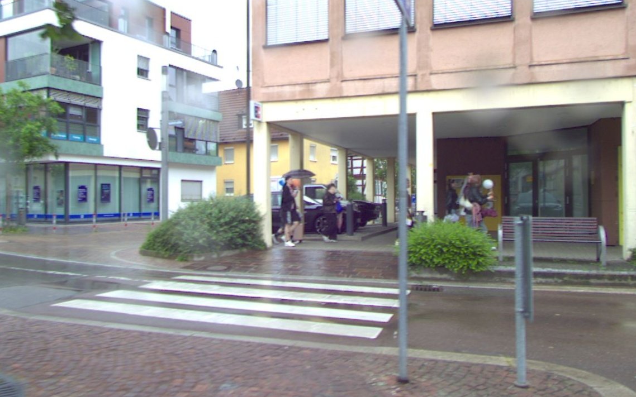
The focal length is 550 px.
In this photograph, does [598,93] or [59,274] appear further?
[598,93]

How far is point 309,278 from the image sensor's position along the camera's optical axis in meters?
9.94

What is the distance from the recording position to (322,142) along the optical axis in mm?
19357

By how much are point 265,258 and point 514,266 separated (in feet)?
19.0

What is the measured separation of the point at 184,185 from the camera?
34521 mm

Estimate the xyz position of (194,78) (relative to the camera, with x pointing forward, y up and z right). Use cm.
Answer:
(3711, 789, -846)

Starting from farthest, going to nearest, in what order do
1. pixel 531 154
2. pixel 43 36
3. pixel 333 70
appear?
1. pixel 531 154
2. pixel 333 70
3. pixel 43 36

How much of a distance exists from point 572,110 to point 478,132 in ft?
13.6

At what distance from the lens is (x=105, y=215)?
93.5 ft

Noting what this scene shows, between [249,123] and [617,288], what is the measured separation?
27.7ft

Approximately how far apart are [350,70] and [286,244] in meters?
4.52

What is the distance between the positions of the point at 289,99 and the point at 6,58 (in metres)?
20.3

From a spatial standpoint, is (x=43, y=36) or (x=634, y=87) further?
(x=634, y=87)

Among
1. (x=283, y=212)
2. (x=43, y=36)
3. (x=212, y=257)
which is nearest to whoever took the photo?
(x=43, y=36)

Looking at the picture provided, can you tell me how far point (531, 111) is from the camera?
13392 mm

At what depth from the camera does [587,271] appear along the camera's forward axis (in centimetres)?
980

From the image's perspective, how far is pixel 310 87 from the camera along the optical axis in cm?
1320

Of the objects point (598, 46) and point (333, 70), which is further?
point (333, 70)

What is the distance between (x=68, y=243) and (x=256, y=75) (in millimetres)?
8433

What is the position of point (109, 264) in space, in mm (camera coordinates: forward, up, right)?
(11520, -1378, -4483)

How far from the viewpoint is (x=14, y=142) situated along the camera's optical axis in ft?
72.7

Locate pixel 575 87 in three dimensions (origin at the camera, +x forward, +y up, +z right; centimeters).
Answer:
(1172, 214, 512)

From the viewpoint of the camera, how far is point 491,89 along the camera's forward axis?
40.0 feet
